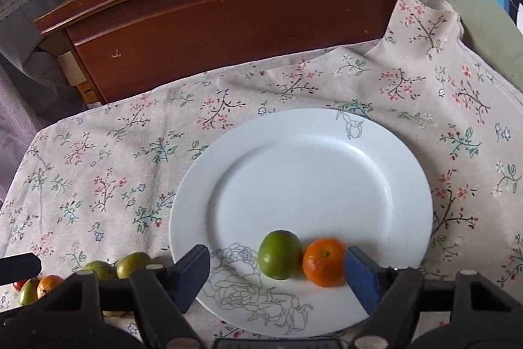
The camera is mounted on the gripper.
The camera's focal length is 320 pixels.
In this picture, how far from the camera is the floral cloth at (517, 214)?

188 millimeters.

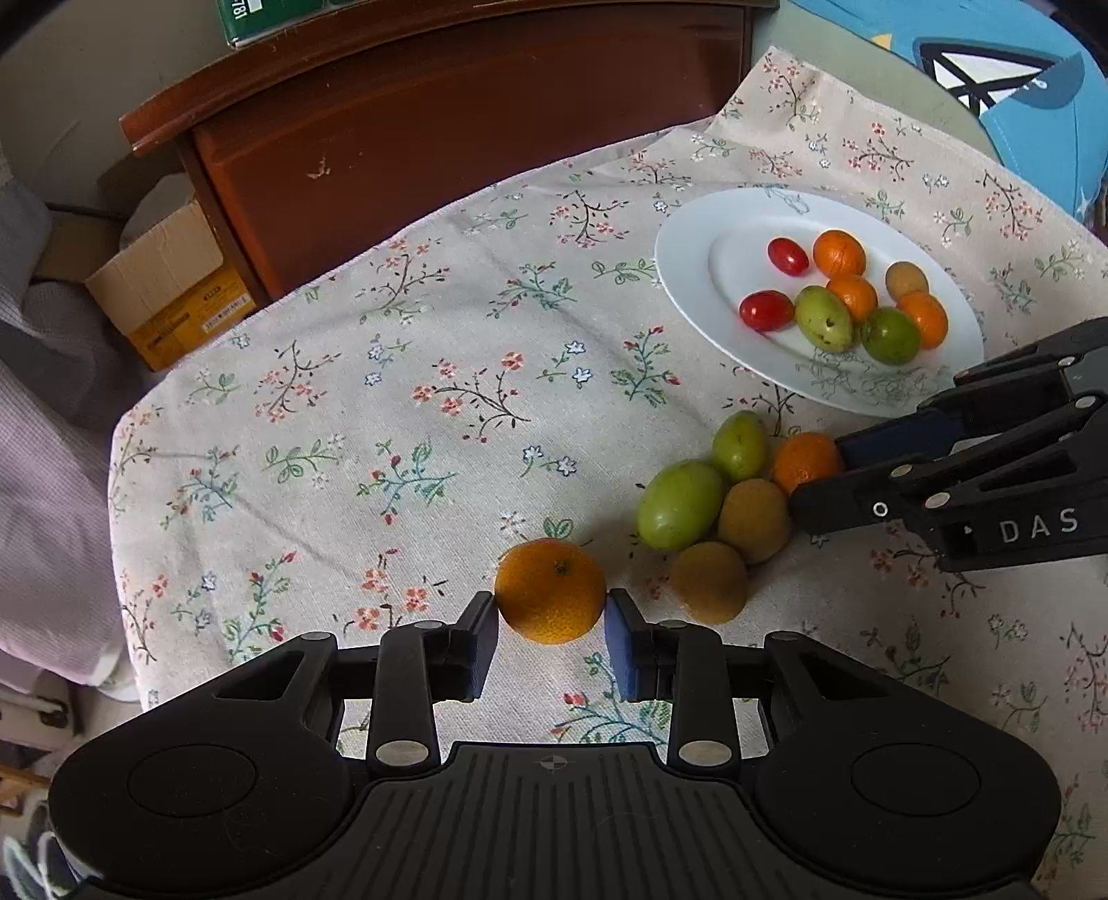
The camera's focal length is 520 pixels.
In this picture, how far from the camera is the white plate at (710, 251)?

270 millimeters.

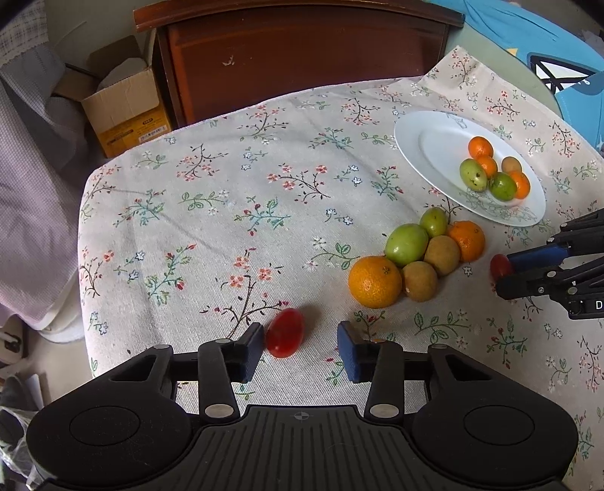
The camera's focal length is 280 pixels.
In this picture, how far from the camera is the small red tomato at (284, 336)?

154 millimeters.

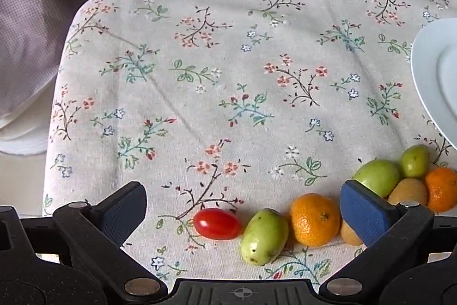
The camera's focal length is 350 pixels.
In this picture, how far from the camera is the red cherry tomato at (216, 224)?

205 millimeters.

